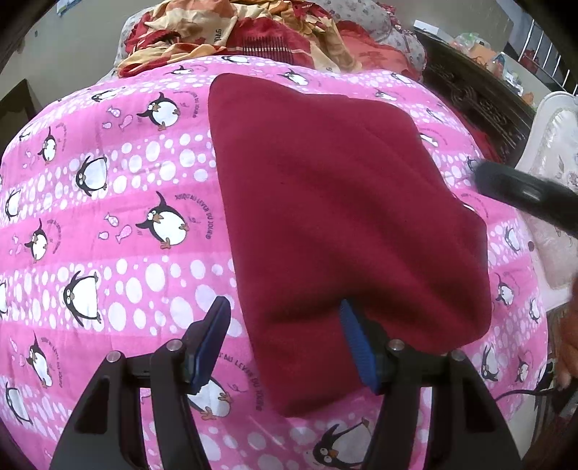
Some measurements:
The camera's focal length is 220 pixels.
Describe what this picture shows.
A dark red piece of cloth lies on a pink fabric printed with penguins, with black gripper fingers reaching in from the bottom and patterned fabrics bunched up at the far end.
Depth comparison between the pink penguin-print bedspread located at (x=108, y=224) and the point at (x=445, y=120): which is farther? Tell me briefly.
I'd go with the point at (x=445, y=120).
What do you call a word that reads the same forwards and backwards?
A word that reads the same in both directions is called a palindrome.
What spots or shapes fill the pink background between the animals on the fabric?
White dots
